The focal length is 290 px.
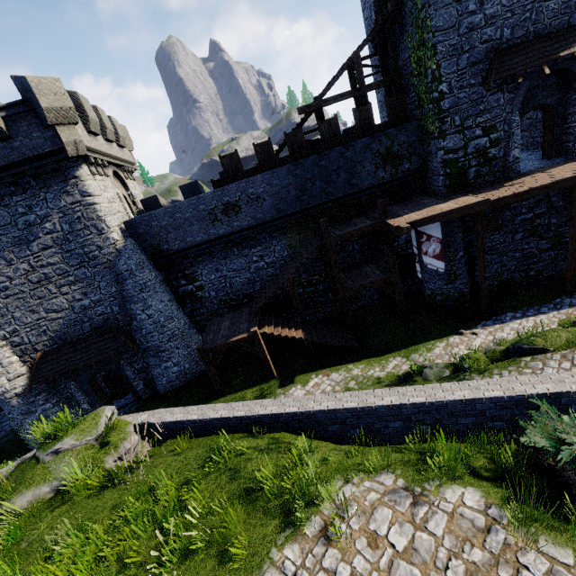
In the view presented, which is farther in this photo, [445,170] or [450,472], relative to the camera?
[445,170]

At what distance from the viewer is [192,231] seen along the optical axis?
17266 millimetres

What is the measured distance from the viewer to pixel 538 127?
18.1m

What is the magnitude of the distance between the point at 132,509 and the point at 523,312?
56.5 feet

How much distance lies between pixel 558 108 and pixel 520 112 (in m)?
1.75

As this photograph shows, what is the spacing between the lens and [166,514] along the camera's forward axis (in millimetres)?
5562

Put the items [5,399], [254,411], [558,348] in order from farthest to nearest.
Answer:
1. [5,399]
2. [558,348]
3. [254,411]

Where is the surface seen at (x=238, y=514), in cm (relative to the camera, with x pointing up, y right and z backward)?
(-419, -93, -534)

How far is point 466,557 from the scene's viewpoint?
3.92 metres

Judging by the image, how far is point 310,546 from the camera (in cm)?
456

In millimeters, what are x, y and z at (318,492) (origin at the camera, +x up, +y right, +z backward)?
(-3763, 554, -5293)

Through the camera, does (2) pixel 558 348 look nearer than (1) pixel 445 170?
Yes

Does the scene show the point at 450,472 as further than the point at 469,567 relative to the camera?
Yes

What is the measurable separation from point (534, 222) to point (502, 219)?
1.58m

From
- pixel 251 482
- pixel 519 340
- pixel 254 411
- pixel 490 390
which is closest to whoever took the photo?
pixel 251 482

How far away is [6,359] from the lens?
630 inches

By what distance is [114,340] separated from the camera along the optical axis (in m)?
16.7

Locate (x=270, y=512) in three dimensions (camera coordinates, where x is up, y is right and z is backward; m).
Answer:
(-4.07, -0.32, -5.22)

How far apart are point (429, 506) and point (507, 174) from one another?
1652 cm

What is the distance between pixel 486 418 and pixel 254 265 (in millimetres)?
14774

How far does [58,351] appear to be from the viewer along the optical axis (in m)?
16.5

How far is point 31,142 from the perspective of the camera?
13.2 meters

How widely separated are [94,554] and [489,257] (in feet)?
62.3
